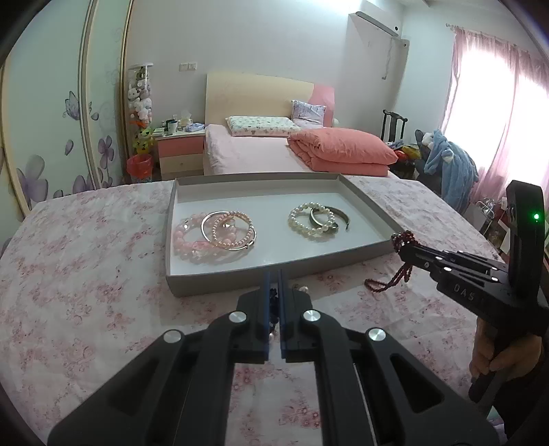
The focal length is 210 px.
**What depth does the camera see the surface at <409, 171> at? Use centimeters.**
Approx. 211.8 centimeters.

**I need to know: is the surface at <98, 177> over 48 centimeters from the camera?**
Yes.

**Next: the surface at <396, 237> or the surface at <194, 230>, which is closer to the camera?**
The surface at <396, 237>.

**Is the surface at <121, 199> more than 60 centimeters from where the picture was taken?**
No.

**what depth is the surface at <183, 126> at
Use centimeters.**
Approx. 172.3 centimeters.

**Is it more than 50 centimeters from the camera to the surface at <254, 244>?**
No.

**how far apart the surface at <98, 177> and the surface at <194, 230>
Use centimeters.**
Approx. 146.1 centimeters.

